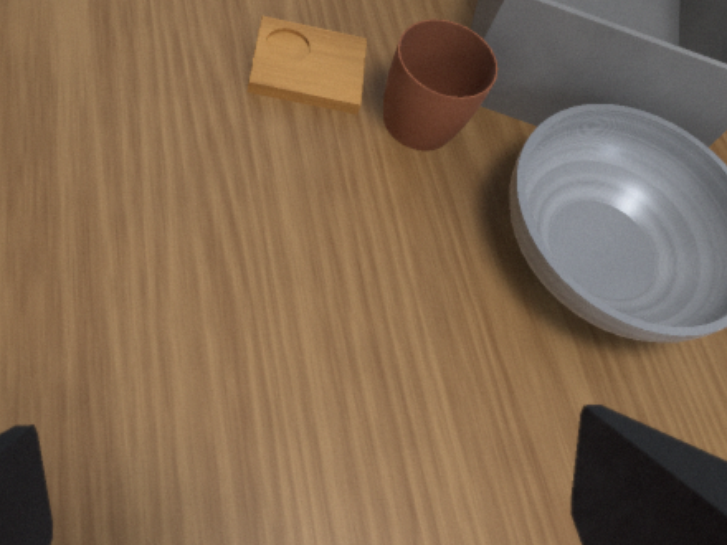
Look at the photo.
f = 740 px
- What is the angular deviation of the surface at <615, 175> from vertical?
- about 55°
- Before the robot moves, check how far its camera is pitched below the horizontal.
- about 60°
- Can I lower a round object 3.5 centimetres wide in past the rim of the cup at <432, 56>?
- yes
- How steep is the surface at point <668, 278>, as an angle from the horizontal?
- about 28°
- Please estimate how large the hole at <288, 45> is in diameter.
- about 2.9 centimetres
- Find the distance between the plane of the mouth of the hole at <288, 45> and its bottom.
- about 0.3 centimetres
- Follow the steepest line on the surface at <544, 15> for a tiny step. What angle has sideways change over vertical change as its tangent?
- about 0°
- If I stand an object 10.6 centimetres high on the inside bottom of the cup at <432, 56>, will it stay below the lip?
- no
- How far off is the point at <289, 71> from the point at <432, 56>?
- about 9.1 centimetres
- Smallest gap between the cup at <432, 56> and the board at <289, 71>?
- about 1.4 centimetres
